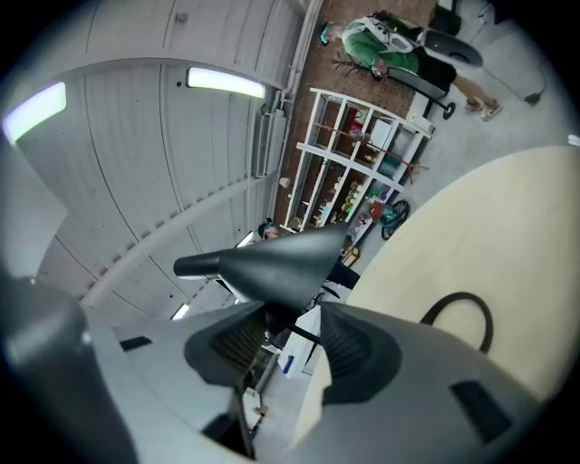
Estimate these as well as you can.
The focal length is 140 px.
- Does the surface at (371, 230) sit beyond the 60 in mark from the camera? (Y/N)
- Y.
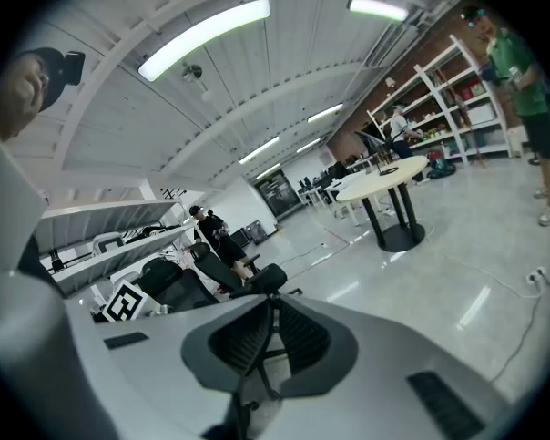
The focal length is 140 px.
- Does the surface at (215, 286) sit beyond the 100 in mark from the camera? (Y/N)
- N.
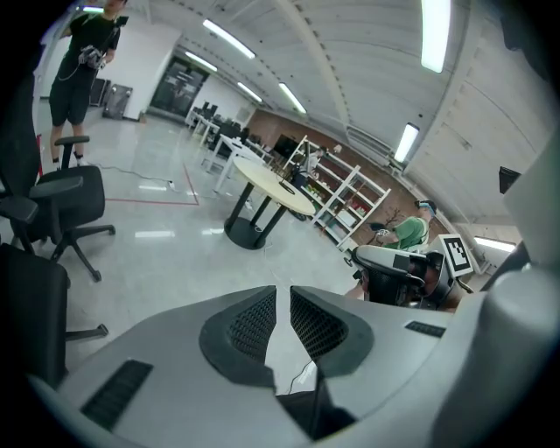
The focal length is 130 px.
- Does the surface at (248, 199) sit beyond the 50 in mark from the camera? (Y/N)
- Y.
